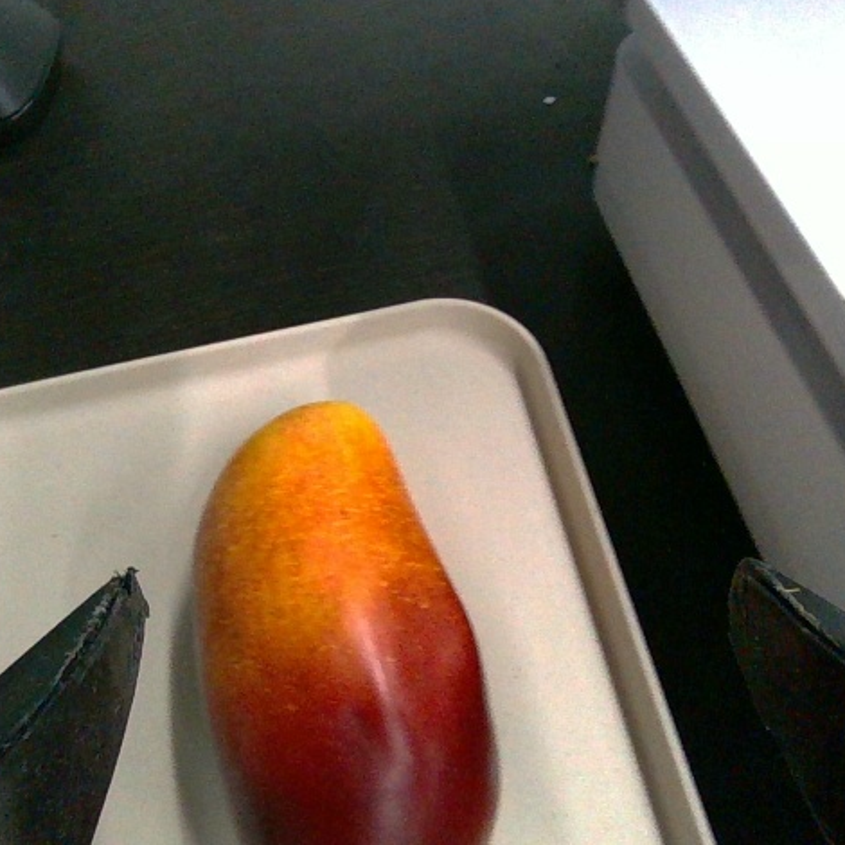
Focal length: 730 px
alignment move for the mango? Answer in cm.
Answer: 1.4 to the left; 3.9 down
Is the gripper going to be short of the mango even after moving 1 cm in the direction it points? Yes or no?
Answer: yes
